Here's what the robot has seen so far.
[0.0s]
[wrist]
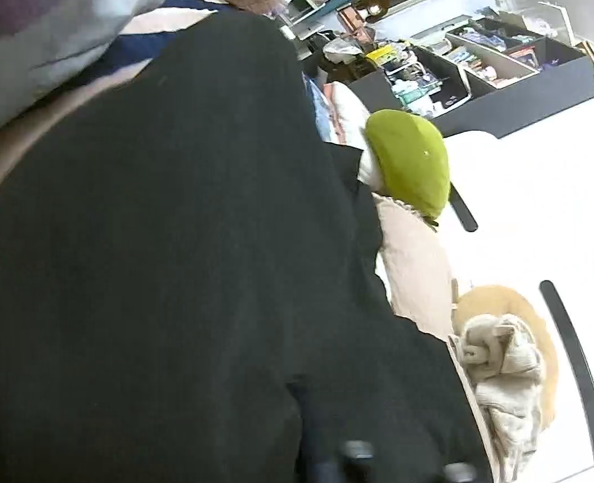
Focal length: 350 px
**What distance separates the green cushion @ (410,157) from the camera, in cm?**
Roughly 89.4 centimeters

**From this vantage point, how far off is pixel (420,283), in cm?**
Roughly 62.9 centimeters

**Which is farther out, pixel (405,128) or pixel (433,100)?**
Pixel (433,100)

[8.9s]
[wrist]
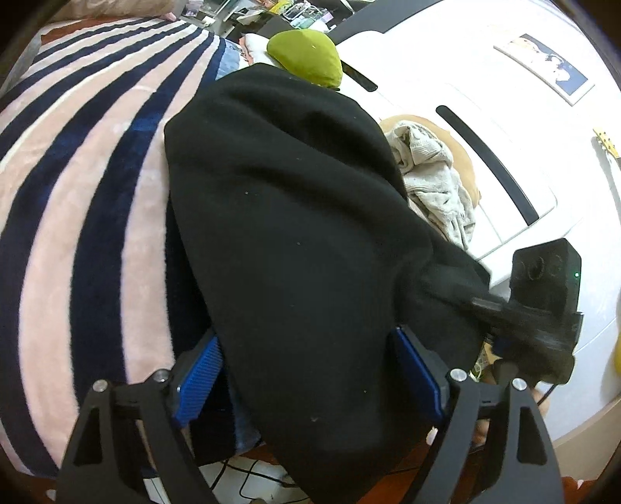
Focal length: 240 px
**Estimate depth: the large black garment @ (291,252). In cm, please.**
Roughly 11.7 centimeters

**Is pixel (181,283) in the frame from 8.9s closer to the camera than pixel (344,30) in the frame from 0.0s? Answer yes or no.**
Yes

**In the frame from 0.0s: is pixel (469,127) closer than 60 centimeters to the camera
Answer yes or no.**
No

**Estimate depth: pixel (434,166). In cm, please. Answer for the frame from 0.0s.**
Roughly 89.4 centimeters

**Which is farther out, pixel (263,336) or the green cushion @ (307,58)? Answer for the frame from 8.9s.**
The green cushion @ (307,58)

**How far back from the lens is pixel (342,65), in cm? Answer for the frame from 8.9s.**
Roughly 95.9 centimeters

